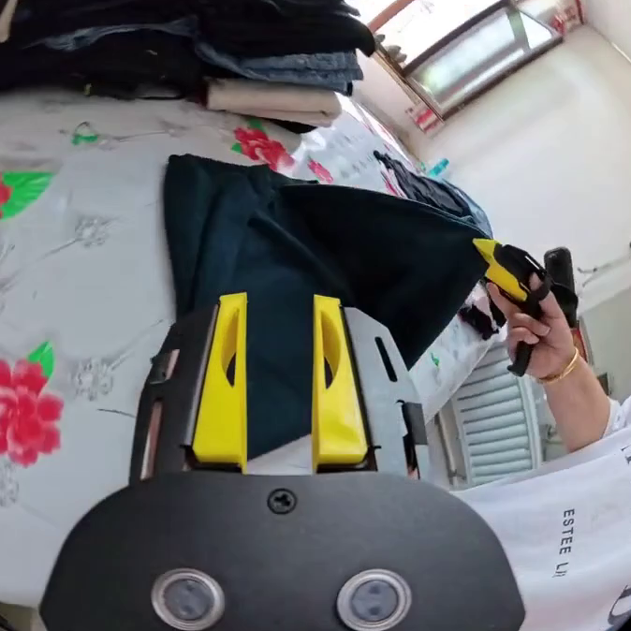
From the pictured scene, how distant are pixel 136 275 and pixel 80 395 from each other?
109 mm

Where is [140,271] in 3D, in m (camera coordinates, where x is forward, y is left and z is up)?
(0.193, 0.150, 0.036)

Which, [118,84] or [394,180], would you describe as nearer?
[118,84]

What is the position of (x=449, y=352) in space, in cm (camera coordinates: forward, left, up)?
(60.8, -33.3, -9.4)

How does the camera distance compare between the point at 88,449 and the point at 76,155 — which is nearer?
the point at 88,449

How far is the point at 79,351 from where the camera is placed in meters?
0.139

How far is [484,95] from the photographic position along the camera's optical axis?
1.366 meters

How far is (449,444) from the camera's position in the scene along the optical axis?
1.897m

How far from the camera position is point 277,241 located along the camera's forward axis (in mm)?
310

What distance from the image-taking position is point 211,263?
0.734 feet

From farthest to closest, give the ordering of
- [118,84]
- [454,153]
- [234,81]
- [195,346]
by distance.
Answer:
[454,153] > [234,81] > [118,84] > [195,346]

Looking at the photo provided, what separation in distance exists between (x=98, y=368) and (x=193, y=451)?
0.149 metres

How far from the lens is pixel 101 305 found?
0.161 m

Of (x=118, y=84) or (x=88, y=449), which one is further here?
(x=118, y=84)

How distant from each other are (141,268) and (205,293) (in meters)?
0.063

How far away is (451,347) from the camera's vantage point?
2.068ft

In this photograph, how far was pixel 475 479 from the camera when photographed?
1.701 m

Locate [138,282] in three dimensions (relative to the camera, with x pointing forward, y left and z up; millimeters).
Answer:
(189, 149, 26)

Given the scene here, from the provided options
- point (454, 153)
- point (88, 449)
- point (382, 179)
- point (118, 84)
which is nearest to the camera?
point (88, 449)

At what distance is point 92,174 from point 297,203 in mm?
248

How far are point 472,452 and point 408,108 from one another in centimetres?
277.9

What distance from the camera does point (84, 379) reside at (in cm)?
13.7

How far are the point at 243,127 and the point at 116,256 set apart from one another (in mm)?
361
